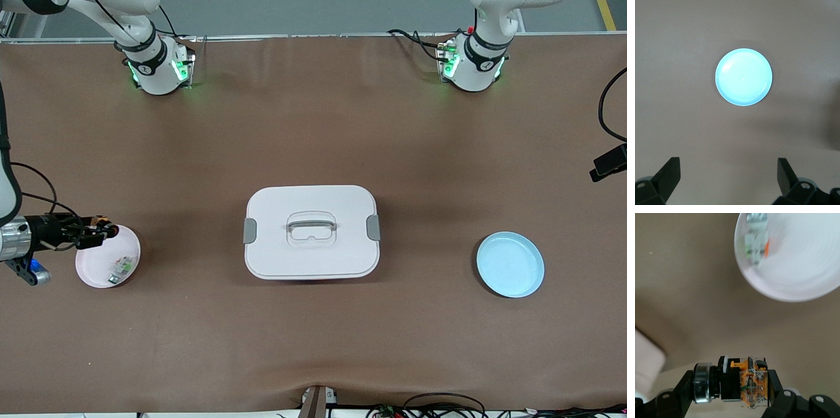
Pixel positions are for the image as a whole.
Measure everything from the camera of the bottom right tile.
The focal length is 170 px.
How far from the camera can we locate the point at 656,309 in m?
0.401

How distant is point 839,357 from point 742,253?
323mm

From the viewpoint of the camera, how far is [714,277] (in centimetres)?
31.4

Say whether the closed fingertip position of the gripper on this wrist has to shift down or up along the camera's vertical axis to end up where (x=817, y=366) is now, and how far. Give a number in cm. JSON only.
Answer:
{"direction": "down", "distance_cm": 6.9}

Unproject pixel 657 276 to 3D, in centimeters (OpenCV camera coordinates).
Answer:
(-16.3, -8.0, 34.0)

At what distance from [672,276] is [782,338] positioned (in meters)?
0.271

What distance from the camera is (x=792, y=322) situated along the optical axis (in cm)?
34.0

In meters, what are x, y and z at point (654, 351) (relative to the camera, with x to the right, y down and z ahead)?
(-0.235, 0.103, 0.473)

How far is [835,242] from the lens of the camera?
231mm

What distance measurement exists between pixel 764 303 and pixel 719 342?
0.172m

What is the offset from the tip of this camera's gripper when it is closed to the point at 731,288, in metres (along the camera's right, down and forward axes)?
(-0.005, -0.112, 0.157)

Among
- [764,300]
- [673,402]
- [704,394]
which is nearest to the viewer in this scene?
[673,402]

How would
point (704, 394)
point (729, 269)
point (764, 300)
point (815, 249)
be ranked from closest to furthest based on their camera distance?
point (704, 394), point (815, 249), point (729, 269), point (764, 300)

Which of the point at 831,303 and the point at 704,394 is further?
the point at 831,303

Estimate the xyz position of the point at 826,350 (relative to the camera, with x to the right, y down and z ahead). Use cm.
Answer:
(20.3, 8.0, 37.0)

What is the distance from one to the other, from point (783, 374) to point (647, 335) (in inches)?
15.69

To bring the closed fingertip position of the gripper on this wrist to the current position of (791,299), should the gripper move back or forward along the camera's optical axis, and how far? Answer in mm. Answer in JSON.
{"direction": "forward", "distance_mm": 127}

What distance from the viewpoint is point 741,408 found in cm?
65.5

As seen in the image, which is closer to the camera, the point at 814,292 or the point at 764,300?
the point at 814,292

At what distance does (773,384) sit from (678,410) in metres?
0.069

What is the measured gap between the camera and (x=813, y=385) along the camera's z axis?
1.523 feet

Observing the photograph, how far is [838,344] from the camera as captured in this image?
1.155 feet

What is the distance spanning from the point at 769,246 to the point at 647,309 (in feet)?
1.054

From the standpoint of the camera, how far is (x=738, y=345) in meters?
0.421

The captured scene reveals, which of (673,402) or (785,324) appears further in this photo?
(785,324)

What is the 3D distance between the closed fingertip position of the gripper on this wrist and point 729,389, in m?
0.025

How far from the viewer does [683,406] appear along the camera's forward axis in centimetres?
12.3
